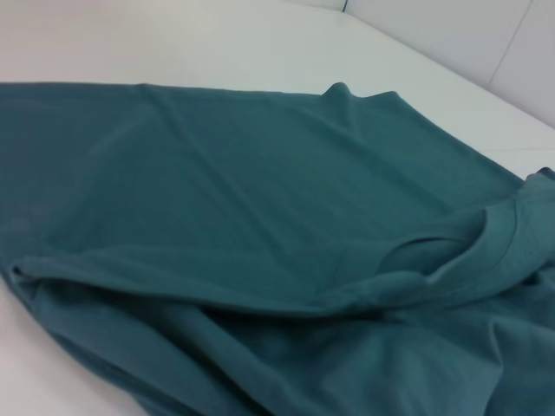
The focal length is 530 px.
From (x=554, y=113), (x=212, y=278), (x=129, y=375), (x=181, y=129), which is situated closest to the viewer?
(x=129, y=375)

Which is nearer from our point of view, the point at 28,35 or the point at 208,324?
the point at 208,324

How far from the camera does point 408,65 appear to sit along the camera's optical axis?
886mm

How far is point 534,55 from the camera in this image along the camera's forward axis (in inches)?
33.01

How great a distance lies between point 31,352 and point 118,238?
8.6cm

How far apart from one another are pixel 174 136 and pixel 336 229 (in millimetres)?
152

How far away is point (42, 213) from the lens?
11.71 inches

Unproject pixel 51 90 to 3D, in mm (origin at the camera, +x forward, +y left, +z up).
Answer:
(426, 176, 97)

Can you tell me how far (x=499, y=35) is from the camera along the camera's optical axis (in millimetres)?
878

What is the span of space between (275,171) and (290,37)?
460mm

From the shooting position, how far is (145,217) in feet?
1.052

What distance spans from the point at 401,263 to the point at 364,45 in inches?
25.94

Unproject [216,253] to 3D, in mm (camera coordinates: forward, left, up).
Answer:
(309, 33, -25)

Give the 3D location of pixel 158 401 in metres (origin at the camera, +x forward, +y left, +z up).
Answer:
(0.221, 0.047, -0.079)

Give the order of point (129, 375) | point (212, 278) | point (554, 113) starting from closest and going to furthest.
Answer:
point (129, 375) < point (212, 278) < point (554, 113)

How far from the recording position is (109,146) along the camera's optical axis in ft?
1.240

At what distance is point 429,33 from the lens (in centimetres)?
98.2

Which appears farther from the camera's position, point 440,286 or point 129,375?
point 440,286

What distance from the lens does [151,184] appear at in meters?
0.353

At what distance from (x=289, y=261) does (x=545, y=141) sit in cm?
56.8

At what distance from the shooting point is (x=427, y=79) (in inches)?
33.19

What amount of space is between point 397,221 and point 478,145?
0.980ft

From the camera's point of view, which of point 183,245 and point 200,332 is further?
point 183,245
